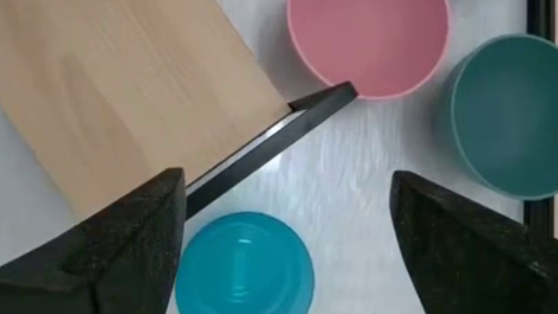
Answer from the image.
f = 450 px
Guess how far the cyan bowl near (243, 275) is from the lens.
42.7 cm, roughly.

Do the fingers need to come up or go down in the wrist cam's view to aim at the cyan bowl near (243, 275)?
Go down.

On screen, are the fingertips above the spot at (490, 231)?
Yes.

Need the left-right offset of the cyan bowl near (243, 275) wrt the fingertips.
About 1.4 cm to the left, I think.

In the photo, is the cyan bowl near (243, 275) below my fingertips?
Yes.

